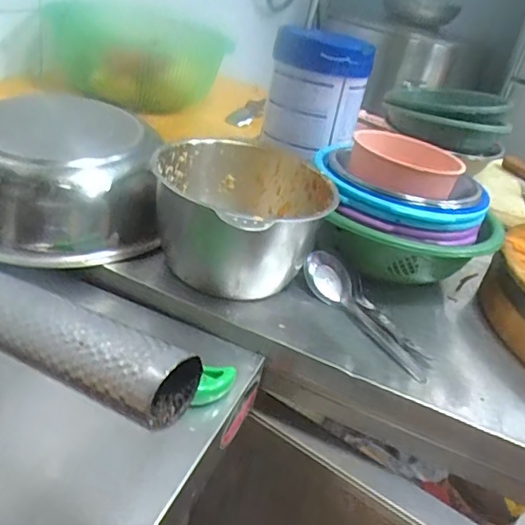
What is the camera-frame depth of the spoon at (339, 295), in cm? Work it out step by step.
Edges: (318, 250), (422, 383)
True size across the view ≈ 16.4 cm
Size in the image = √((422 − 318)² + (383 − 250)²) = 169 px
Focal length ≈ 540 px
Distance = focal length × true size ÷ size in the image = 540 × 16.4 ÷ 169 = 52.4 cm
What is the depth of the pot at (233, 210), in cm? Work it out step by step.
Edges: (155, 203), (338, 203)
True size across the view ≈ 18.2 cm
Size in the image = 338 − 155 = 183 px
Distance = focal length × true size ÷ size in the image = 540 × 18.2 ÷ 183 = 53.7 cm
